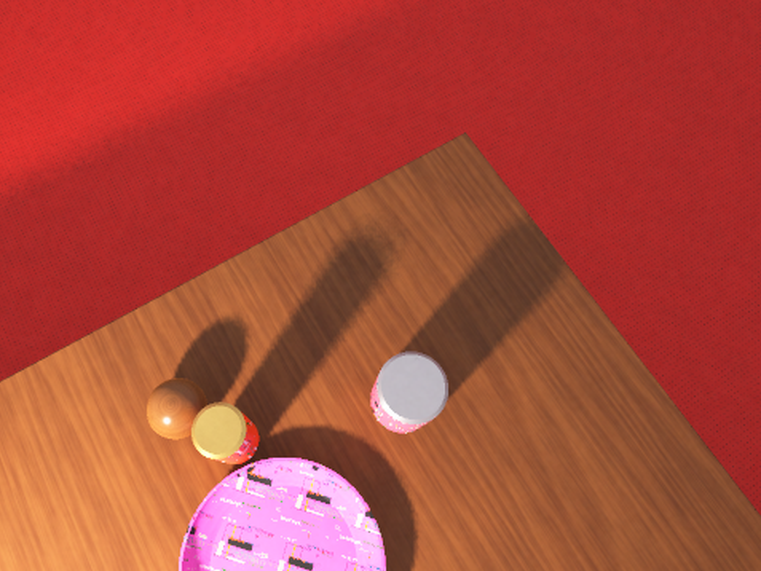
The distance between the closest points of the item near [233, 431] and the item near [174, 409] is 0.012 m.
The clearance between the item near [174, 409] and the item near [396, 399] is 0.187 m.
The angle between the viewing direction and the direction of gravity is 18 deg.
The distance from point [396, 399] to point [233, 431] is 0.165 m.
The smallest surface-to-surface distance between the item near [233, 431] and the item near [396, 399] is 0.134 m.
